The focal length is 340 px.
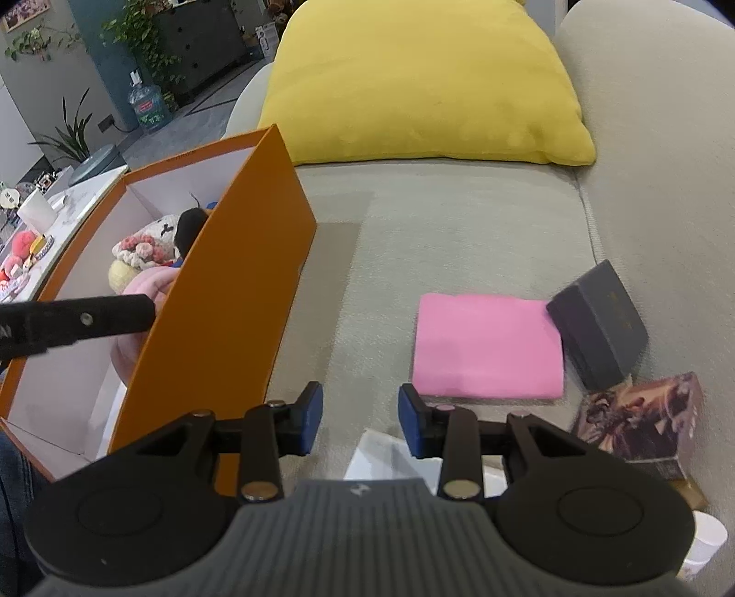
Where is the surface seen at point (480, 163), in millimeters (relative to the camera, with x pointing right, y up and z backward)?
(134, 192, -389)

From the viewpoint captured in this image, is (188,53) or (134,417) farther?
(188,53)

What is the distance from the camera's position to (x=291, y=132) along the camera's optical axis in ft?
1.276

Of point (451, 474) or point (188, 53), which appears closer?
point (451, 474)

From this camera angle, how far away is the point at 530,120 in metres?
0.319

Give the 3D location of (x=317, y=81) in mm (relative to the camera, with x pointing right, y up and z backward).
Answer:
(-70, 291, -354)

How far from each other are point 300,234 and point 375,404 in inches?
6.96

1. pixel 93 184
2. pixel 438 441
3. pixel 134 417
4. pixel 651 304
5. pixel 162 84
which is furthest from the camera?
pixel 162 84

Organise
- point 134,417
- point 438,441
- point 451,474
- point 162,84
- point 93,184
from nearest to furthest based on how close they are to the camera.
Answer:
point 451,474, point 438,441, point 134,417, point 93,184, point 162,84

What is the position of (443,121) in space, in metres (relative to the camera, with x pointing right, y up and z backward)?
(0.079, 0.220, -0.340)

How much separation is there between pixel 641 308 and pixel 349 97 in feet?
1.246

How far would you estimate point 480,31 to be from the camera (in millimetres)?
302

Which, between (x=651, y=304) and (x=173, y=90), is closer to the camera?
(x=651, y=304)

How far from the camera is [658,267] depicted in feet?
0.704

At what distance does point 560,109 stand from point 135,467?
1.507ft

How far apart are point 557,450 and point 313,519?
0.197ft

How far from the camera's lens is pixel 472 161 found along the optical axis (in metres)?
0.393

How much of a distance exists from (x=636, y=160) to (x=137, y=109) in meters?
3.352

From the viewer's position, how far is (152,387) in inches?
5.87

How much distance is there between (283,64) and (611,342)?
494 mm

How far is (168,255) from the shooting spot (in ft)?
0.993

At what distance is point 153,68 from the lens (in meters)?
2.032

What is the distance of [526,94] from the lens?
1.012 feet
